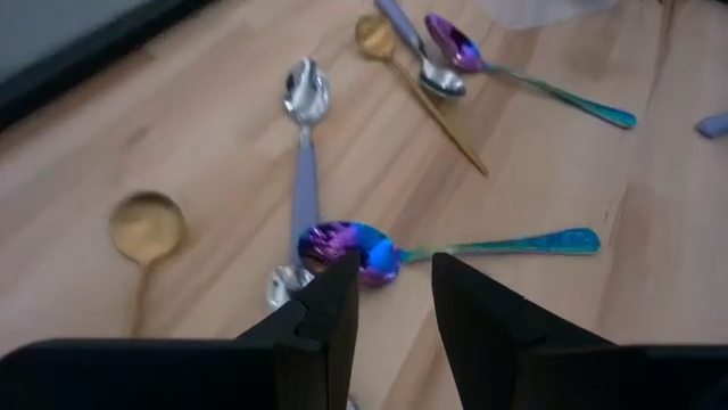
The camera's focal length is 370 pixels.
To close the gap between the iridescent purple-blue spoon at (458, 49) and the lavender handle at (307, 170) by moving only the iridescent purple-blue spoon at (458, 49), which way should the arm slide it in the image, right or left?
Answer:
left
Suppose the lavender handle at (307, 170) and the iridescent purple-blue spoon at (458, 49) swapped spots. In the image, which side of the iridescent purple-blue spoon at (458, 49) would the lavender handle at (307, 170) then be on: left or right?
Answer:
right
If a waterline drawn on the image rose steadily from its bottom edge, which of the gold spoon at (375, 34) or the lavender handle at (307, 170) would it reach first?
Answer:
the lavender handle
